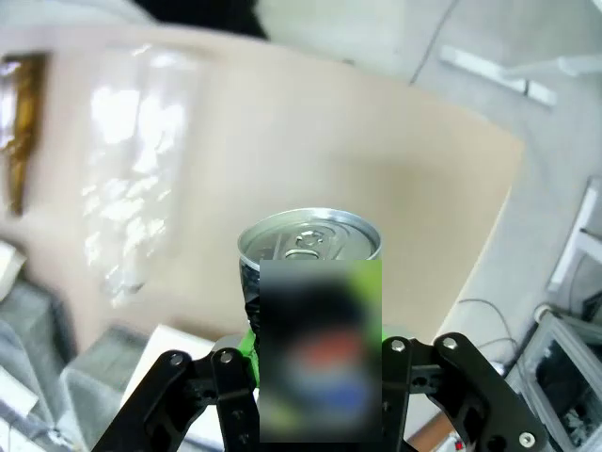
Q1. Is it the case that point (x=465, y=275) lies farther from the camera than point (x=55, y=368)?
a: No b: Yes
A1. a

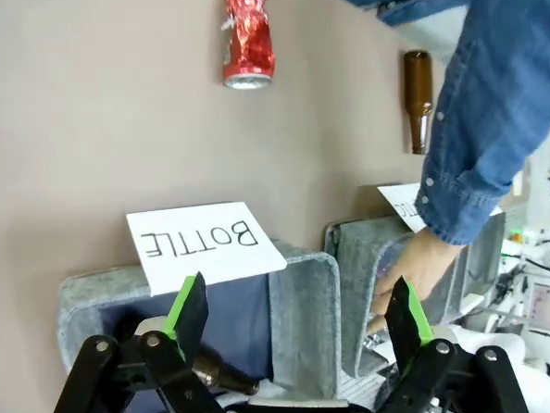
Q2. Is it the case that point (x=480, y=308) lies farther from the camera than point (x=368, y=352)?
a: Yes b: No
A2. a

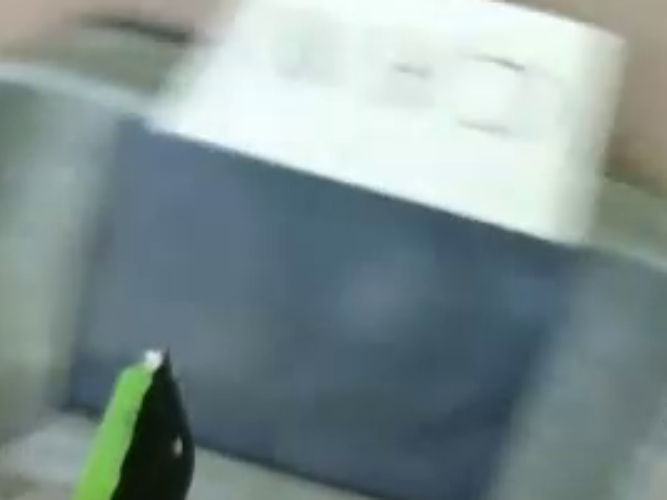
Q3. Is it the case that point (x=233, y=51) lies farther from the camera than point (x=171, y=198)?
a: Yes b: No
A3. b

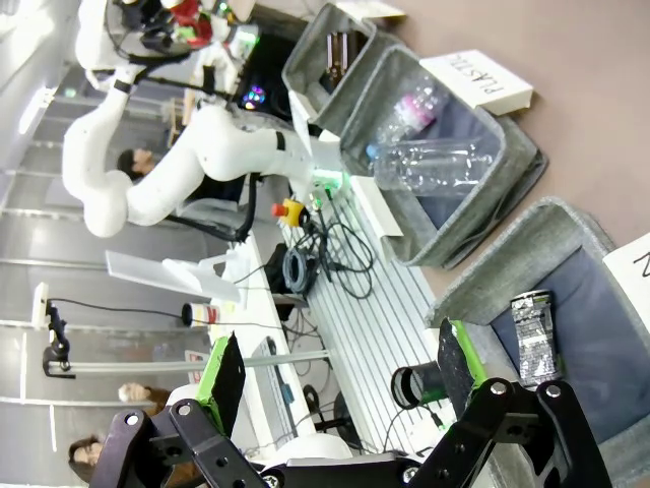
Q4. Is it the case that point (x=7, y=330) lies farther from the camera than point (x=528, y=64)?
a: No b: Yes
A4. b

